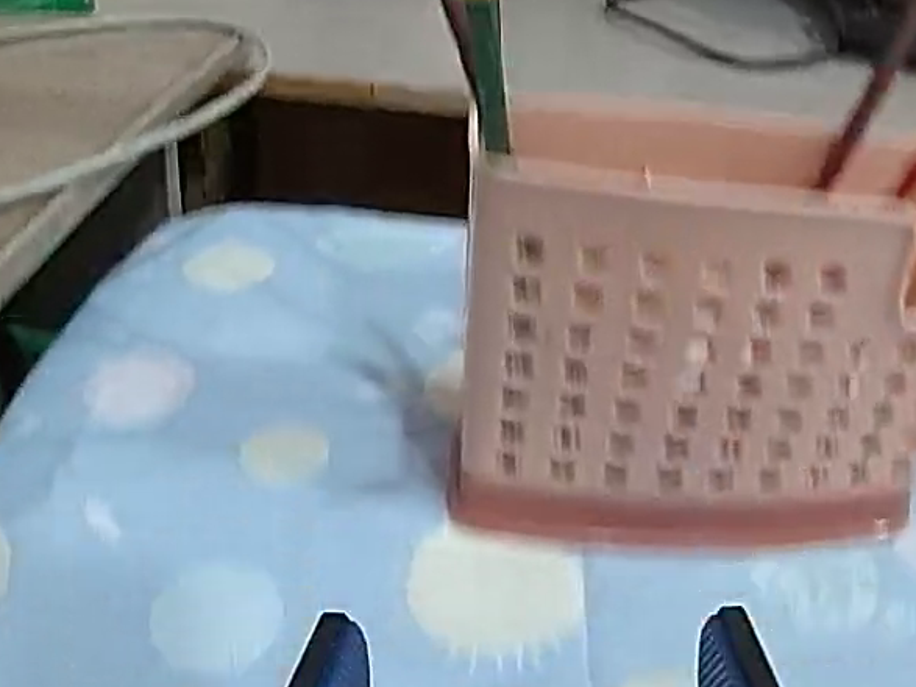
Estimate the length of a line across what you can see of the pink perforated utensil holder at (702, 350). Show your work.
True span ≈ 15.9 cm
Opposite edges: (709, 547), (737, 116)
Apparent span = √((737 - 709)² + (547 - 116)²) = 432 px
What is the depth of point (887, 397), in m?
0.325
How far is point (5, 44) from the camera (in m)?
0.547
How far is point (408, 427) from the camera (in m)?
0.394
